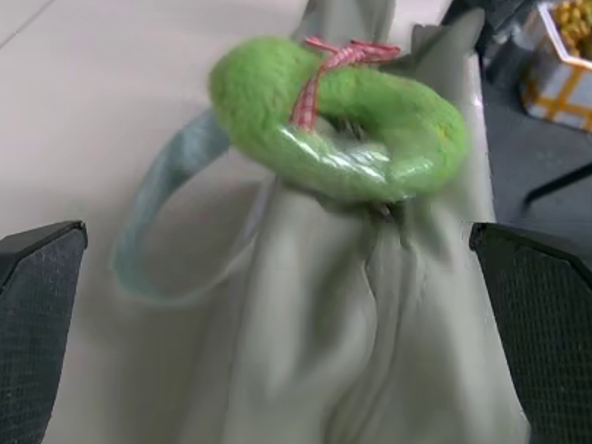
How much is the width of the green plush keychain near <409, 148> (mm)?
approx. 73 millimeters

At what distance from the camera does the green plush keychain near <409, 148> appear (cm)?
approx. 16.1 centimeters

